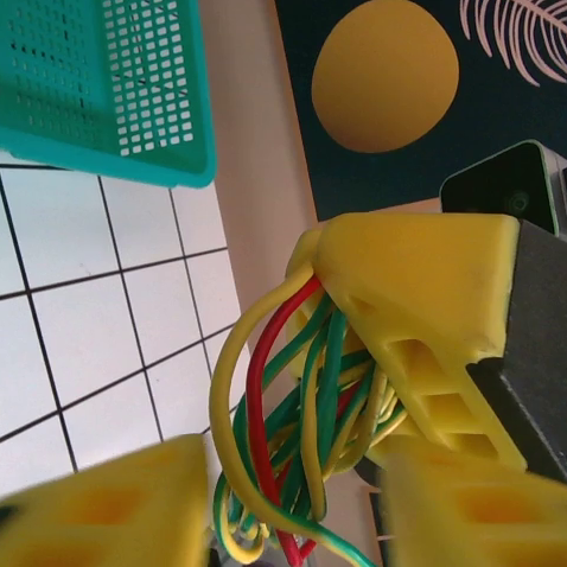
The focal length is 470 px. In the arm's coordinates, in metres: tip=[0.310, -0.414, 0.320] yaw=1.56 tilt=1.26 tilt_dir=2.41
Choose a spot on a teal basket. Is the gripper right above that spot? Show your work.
Teal basket: pixel (75, 83)
Where the gripper would land: (293, 455)
Error right in the image ≈ 0.131 m, ignoring height (the point only appears left of the landing spot because of the viewpoint)
Error up in the image ≈ 0.318 m
Image right, in the arm's axes = (cos(yaw), sin(yaw)) = (cos(1.56), sin(1.56)) = (0.011, 1.000)
Image up, in the arm's axes = (-sin(yaw), cos(yaw)) = (-1.000, 0.011)
Move = error right × image right + error up × image up = 0.131 × (0.011, 1.000) + 0.318 × (-1.000, 0.011) = (-0.317, 0.134) m
New position = tip + move = (0.310, -0.414) + (-0.317, 0.134) = (-0.007, -0.280) m
Length of the move = √((-0.317)² + 0.134²) = 0.344 m
Lined up (within 0.02 m)? 0.344 ≥ 0.02, so no
